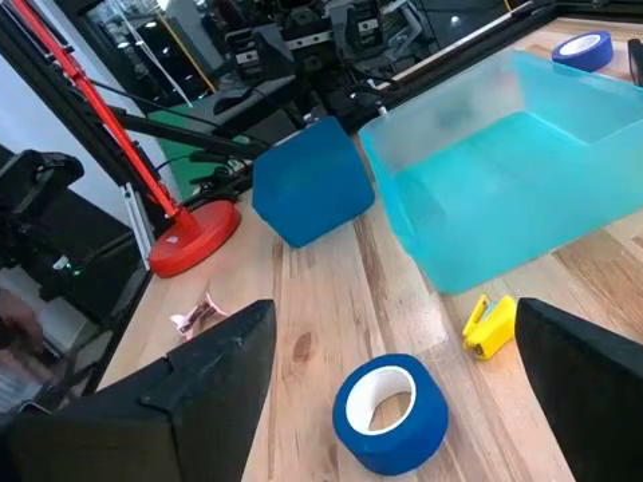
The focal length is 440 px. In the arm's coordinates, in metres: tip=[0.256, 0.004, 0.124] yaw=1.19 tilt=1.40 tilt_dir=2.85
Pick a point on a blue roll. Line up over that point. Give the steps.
Blue roll: at (394, 449)
Spot straight below the gripper: below the image
Gap right in the image ≈ -0.059 m
Gap up in the image ≈ 0.052 m
Image right, in the arm's axes = (cos(yaw), sin(yaw)) = (cos(1.19), sin(1.19)) = (0.372, 0.928)
Image up, in the arm's axes = (-sin(yaw), cos(yaw)) = (-0.928, 0.372)
Move = gap right · image right + gap up · image up = -0.059 · (0.372, 0.928) + 0.052 · (-0.928, 0.372) = (-0.070, -0.035) m
Target = tip + move = (0.256, 0.004) + (-0.070, -0.035) = (0.186, -0.031) m
Distance to move = √((-0.070)² + (-0.035)²) = 0.078 m
Lined up before the move (within 0.02 m)? 0.078 ≥ 0.02, so no
